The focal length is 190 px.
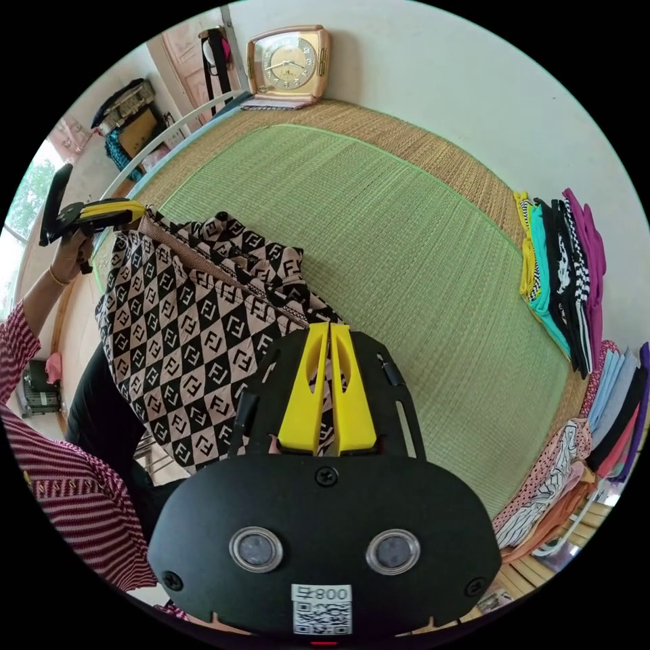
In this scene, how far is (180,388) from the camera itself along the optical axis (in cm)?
21.9

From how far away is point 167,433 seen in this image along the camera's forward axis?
0.674 ft
